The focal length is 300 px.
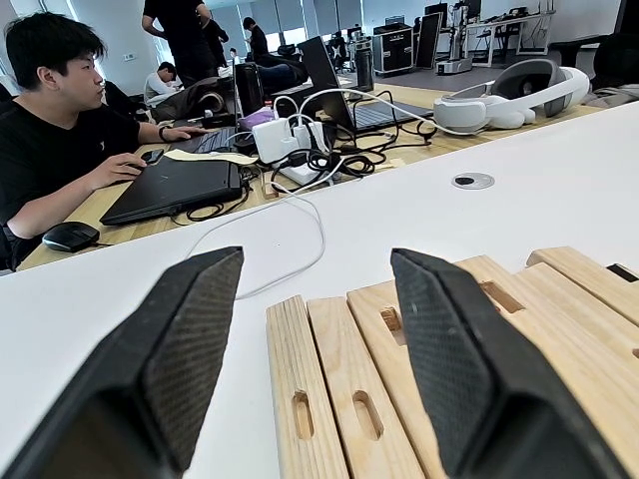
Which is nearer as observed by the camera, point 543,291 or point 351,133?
point 543,291

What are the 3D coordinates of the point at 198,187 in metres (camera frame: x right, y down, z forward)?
(-0.233, -0.117, 0.595)

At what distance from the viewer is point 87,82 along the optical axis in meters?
0.814

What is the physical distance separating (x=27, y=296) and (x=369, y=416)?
0.465m

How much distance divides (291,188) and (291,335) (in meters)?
0.377

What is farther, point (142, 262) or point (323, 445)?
point (142, 262)

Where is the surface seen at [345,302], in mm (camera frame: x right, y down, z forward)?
(25, 48, 261)

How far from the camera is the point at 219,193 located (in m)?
0.561

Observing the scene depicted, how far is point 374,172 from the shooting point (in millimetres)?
572

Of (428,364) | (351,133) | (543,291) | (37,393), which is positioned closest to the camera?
(428,364)

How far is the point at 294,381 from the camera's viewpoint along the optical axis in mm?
208

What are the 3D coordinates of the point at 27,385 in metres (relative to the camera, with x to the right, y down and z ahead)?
(-0.265, 0.128, 0.273)

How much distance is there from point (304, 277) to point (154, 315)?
0.275 meters

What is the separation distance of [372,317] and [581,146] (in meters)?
0.510

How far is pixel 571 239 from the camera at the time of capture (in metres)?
0.312

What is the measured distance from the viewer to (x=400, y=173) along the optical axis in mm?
525

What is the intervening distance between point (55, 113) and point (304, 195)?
2.623 ft

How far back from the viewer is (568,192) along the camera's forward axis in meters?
0.389

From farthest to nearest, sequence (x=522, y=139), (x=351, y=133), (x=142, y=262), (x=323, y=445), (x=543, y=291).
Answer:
(x=351, y=133), (x=522, y=139), (x=142, y=262), (x=543, y=291), (x=323, y=445)

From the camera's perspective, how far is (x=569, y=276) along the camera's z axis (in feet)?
0.742

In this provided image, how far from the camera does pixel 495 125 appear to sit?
62.9cm

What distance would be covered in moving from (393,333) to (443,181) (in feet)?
1.044

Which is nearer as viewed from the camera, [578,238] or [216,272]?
[216,272]
